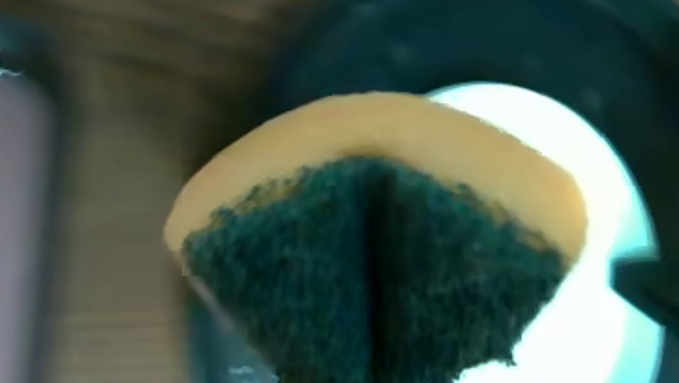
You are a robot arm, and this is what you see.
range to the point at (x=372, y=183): 7 centimeters
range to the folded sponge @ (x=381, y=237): 7 centimeters
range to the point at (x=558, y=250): 7 centimeters
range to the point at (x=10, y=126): 21 centimeters
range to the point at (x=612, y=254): 32 centimeters
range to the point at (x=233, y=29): 25 centimeters
